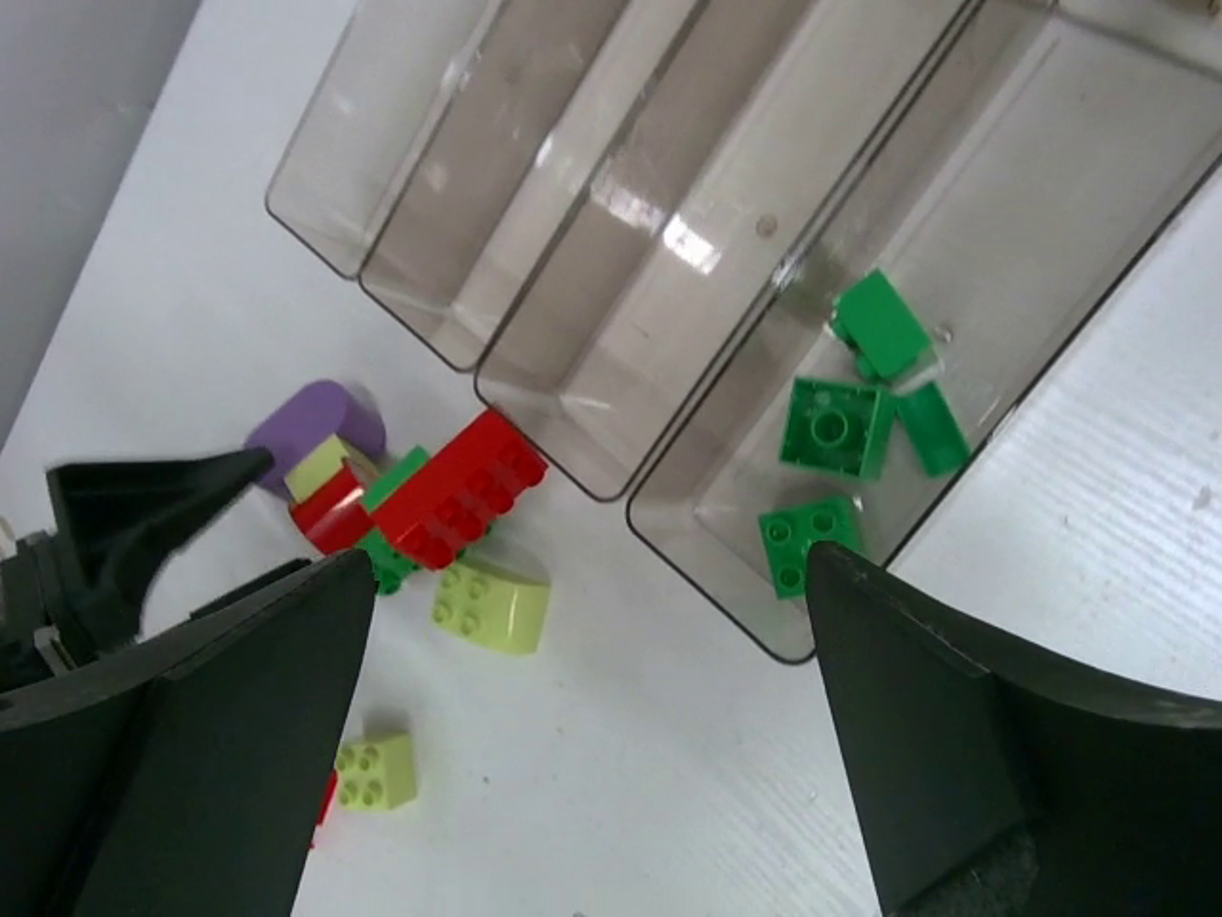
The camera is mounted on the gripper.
Should a rope on the purple brick located at [325, 409] be pulled rightwards to centre it in the frame?
A) yes
B) no
A
A curtain drawn sideways across the camera's view hides the purple brick located at [325, 409] sooner than the thin green lego located at [875, 323]. Was it drawn from the right or left?
A) left
B) right
A
If I crop a thin strip at a time from the right side, which of the red plastic two-by-four lego brick located at [468, 486] or the thin green lego located at [875, 323] stays in the picture longer?
A) the thin green lego
B) the red plastic two-by-four lego brick
B
Suppose the red plastic two-by-four lego brick located at [468, 486] and the green brick located at [837, 425] swapped spots. In the image, which side of the red plastic two-by-four lego brick located at [468, 486] would the green brick located at [837, 425] then be on: left or right?
A) left
B) right
A
